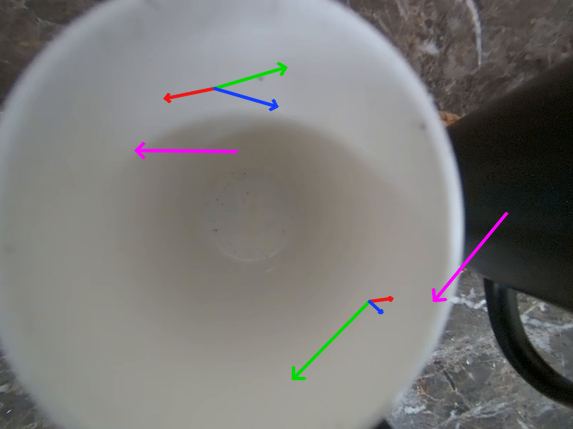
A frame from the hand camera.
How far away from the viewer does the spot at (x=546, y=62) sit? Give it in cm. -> 17.7 centimeters from the camera.
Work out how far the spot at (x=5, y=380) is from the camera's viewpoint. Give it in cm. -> It's roughly 13.5 centimeters from the lens.
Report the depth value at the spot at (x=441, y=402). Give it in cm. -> It's about 17.5 centimeters away.
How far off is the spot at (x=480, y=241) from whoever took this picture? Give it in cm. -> I'd estimate 9.2 centimeters.
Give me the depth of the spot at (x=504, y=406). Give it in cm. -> I'd estimate 18.3 centimeters.
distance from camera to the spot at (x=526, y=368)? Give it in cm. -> It's roughly 10.9 centimeters from the lens.
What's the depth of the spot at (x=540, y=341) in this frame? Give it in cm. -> Looks like 18.5 centimeters.
